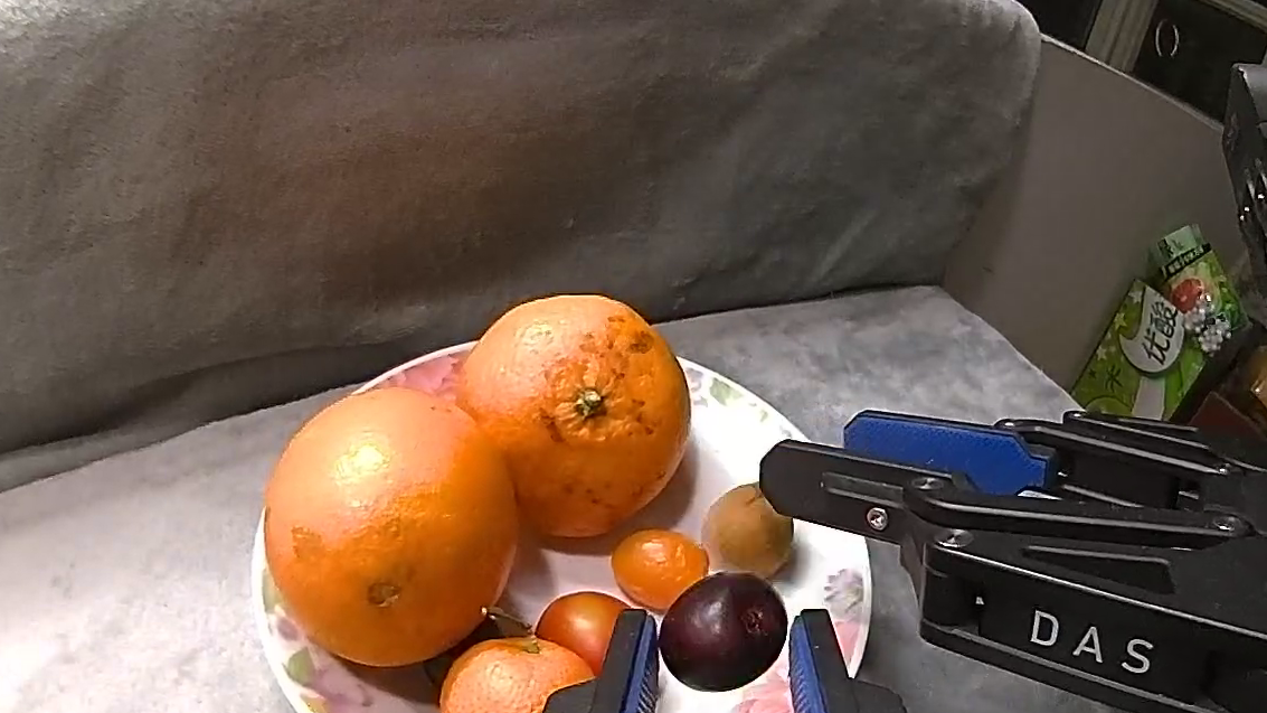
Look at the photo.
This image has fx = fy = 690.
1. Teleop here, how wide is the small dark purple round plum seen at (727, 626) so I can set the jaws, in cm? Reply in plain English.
About 2.3 centimetres, judging by the image.
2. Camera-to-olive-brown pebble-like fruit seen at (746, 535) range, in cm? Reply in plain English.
It's about 17.7 centimetres away.
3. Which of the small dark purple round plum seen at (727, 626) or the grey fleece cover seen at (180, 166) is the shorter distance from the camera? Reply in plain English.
The small dark purple round plum is nearer the lens.
